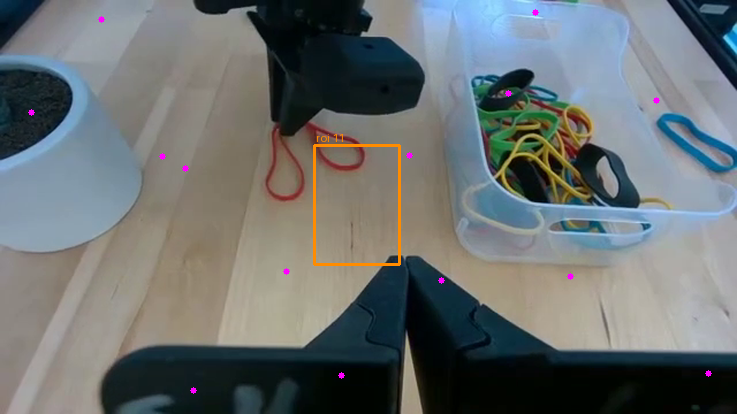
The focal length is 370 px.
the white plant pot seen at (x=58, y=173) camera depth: 197 mm.
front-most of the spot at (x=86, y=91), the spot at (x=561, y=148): The spot at (x=86, y=91).
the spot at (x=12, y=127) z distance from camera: 197 mm.
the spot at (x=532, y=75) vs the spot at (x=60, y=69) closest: The spot at (x=60, y=69).
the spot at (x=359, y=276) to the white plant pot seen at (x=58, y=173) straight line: 177 mm.
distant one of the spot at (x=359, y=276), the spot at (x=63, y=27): The spot at (x=63, y=27).
